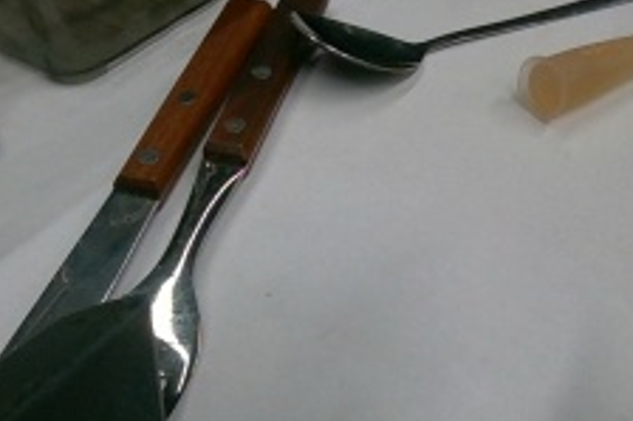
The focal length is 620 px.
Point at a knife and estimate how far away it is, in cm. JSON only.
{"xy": [80, 283], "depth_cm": 14.5}
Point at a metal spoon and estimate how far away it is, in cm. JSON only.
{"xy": [377, 52], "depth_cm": 20.9}
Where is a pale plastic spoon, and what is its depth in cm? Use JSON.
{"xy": [569, 77], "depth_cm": 19.9}
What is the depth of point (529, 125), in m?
0.206
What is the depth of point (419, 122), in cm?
20.1
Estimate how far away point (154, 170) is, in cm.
16.4
